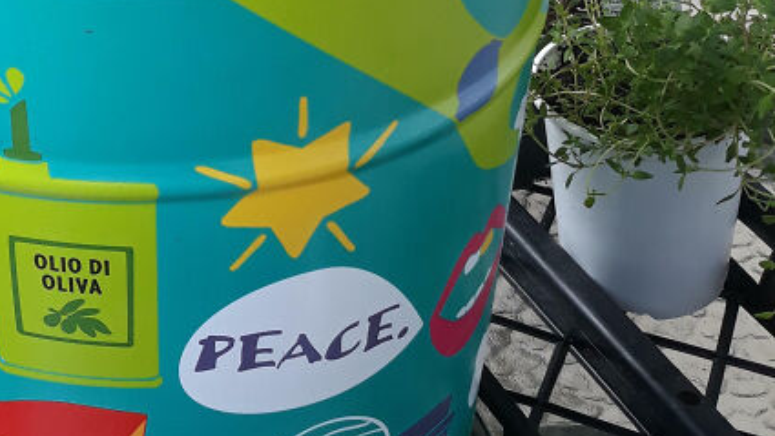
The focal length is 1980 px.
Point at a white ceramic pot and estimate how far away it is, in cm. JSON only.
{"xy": [648, 227], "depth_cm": 80.8}
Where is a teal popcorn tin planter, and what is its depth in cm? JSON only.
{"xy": [150, 269], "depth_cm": 57.7}
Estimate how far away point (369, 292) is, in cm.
60.2
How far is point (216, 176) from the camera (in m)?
0.56
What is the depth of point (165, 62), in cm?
54.9
